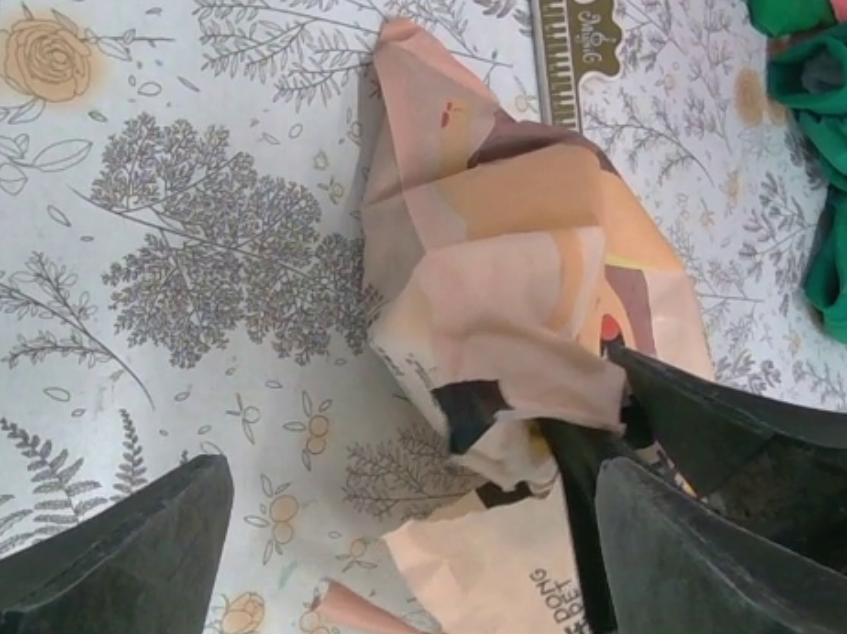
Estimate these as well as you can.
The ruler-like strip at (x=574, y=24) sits 327 mm from the gripper's fingertips.
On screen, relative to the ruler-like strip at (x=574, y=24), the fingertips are lower.
